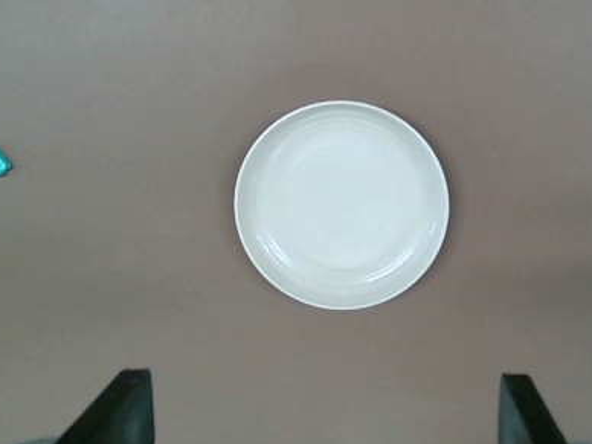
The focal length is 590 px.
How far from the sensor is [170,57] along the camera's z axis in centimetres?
56.0

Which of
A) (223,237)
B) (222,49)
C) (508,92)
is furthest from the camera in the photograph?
(223,237)

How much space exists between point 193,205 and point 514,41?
342 millimetres

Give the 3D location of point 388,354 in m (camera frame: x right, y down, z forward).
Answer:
(0.094, 0.133, 0.601)

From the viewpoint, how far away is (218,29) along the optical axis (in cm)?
54.5

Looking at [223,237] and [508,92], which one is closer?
[508,92]

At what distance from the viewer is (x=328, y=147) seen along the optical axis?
0.553m

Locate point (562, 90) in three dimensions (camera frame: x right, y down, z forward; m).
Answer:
(0.244, -0.120, 0.508)

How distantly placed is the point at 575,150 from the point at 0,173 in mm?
553

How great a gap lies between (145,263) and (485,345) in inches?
13.76

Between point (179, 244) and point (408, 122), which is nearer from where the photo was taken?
point (408, 122)

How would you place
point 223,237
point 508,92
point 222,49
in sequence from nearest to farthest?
point 508,92 < point 222,49 < point 223,237

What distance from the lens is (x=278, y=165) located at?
1.846 ft

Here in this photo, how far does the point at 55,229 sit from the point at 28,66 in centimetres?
16.1

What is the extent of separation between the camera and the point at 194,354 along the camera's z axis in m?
0.636

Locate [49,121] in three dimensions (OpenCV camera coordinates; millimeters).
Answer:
(-236, -98, 595)

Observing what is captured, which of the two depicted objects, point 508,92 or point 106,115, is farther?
point 106,115

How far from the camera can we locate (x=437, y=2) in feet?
1.663

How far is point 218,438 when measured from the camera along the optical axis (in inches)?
25.83

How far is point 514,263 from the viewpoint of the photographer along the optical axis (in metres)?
0.556

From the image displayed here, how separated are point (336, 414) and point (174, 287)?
0.211 meters

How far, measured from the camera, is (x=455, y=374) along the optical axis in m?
0.595

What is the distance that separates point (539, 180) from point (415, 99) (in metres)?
0.140
